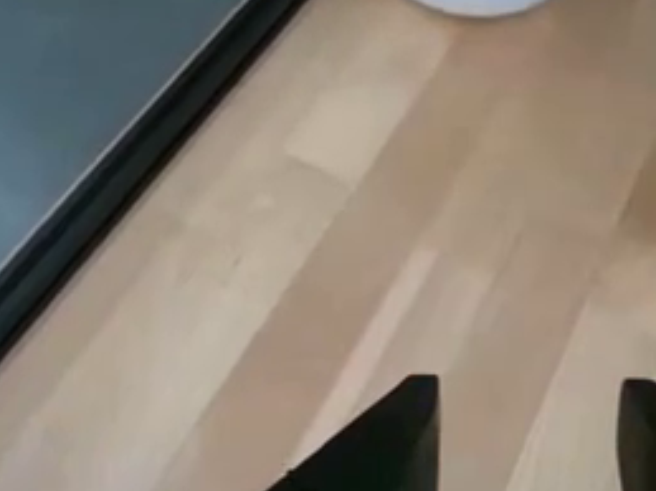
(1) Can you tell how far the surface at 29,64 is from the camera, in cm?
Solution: About 177.0 centimetres from the camera.
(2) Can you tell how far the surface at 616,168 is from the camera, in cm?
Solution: About 46.7 centimetres from the camera.
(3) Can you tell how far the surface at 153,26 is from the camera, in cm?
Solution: About 182.4 centimetres from the camera.
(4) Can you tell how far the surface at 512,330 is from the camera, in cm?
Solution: About 41.1 centimetres from the camera.
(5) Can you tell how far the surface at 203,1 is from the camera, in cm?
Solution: About 186.8 centimetres from the camera.
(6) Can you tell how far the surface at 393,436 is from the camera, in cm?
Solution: About 8.4 centimetres from the camera.
